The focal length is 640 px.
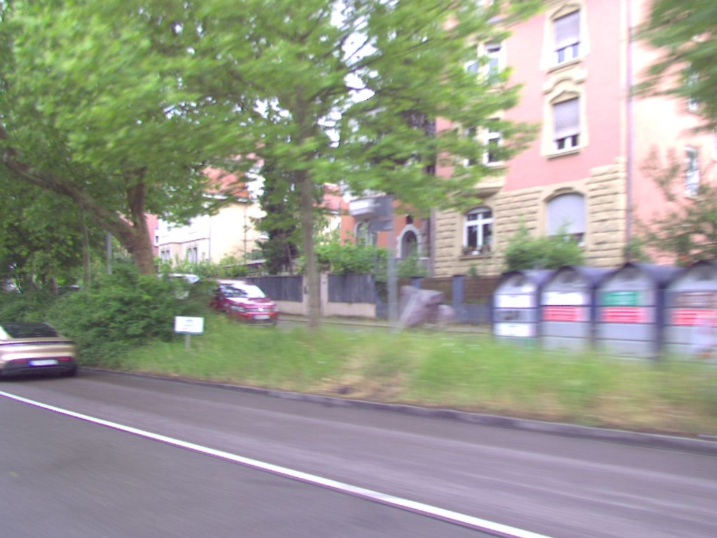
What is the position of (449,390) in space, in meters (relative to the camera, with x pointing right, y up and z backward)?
(1.29, -1.67, -8.86)

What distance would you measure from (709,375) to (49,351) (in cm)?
1366

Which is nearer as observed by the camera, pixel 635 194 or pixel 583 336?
pixel 583 336

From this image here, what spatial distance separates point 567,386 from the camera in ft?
25.0

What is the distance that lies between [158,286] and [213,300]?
1.53 meters

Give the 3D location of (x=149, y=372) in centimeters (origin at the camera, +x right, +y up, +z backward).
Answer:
(-497, -244, -1586)

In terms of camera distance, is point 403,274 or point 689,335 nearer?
point 689,335

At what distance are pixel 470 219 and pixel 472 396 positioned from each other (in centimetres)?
1959

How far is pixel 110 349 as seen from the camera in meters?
17.7

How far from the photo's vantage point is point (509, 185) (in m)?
24.8

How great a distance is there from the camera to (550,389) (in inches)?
310

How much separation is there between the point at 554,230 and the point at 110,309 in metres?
15.0

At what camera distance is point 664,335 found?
326 inches

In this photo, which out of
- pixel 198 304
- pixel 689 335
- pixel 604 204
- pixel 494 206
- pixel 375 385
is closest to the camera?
pixel 689 335

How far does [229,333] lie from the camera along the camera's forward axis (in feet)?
52.1

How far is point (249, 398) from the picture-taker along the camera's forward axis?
1167 cm

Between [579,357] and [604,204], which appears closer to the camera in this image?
[579,357]

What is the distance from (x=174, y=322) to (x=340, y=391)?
29.0 ft

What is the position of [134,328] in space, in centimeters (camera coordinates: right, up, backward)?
(-573, -151, -1718)

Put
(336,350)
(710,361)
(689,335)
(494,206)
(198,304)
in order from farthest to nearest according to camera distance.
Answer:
(494,206)
(198,304)
(336,350)
(689,335)
(710,361)

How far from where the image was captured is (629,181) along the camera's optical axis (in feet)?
68.6

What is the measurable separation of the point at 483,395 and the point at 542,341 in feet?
6.59

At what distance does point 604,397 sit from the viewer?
7.24 meters
